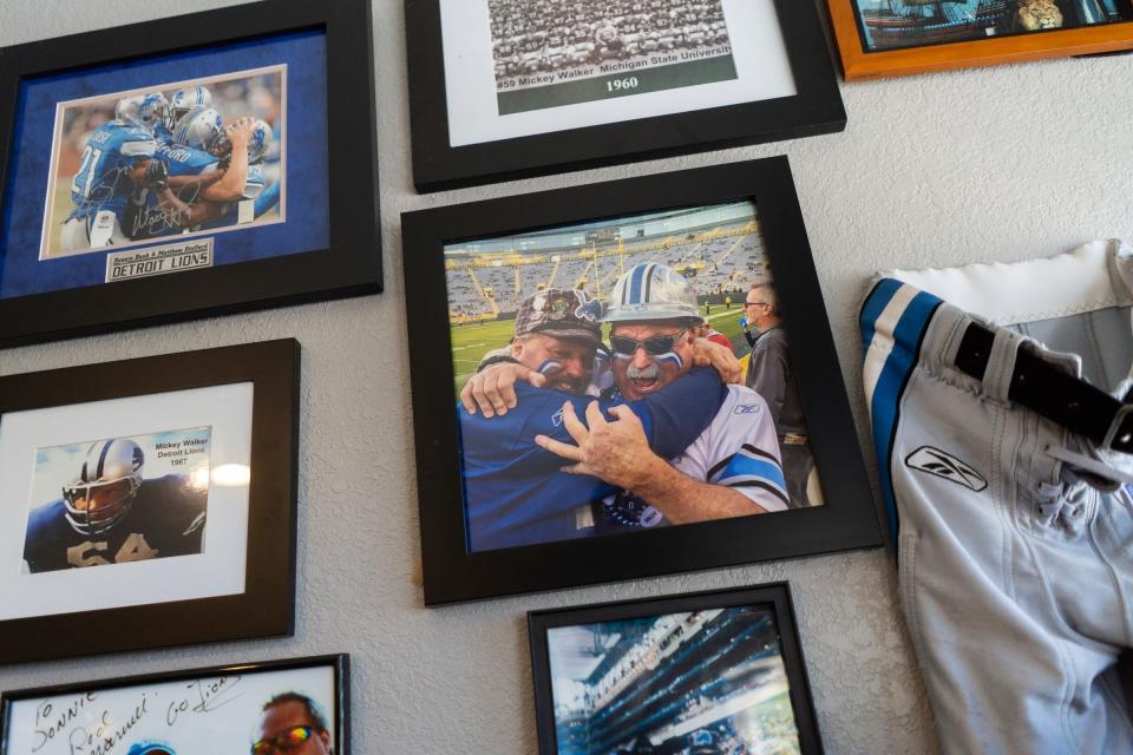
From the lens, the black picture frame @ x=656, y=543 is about 1011 millimeters away.
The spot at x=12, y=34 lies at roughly 1352 millimeters from the camera.
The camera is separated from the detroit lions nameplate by 1183 millimeters.
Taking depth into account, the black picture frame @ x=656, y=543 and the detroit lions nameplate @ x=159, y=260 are 620 millimeters apart.
